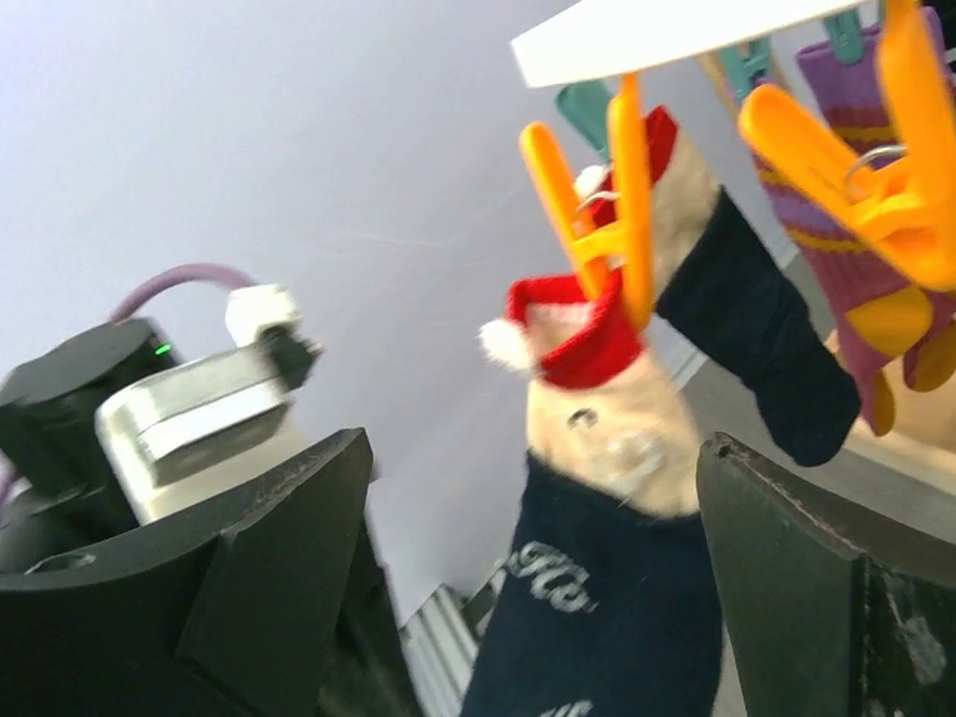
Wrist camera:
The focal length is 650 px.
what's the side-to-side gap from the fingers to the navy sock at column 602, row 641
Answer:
About 2.2 centimeters to the right.
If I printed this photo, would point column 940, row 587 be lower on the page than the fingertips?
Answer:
Yes.
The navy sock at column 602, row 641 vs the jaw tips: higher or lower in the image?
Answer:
The navy sock at column 602, row 641 is lower in the image.
